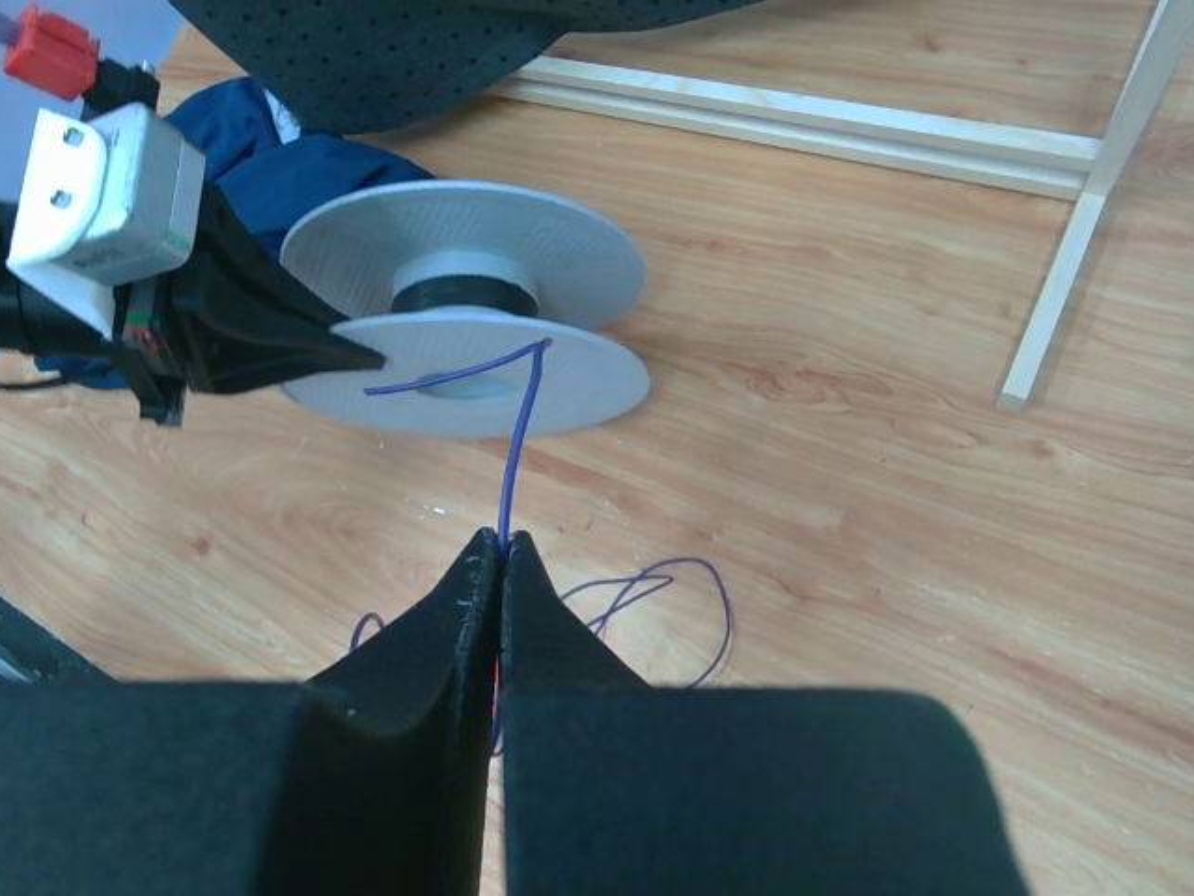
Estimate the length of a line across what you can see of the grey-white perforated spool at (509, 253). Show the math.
Real size ≈ 18.2 cm
Edges: (287, 242), (644, 261)
Size in the image = √((644 − 287)² + (261 − 242)²) = 358 px
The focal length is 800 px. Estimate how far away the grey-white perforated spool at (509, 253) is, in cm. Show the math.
Distance from the camera = focal length × real size / size in the image = 800 × 18.2 / 358 = 40.7 cm
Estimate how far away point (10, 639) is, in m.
0.646
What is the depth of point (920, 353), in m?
0.461
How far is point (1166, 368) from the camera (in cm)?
41.4
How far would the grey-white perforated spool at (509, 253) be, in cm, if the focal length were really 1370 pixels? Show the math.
Distance from the camera = focal length × real size / size in the image = 1370 × 18.2 / 358 = 69.6 cm
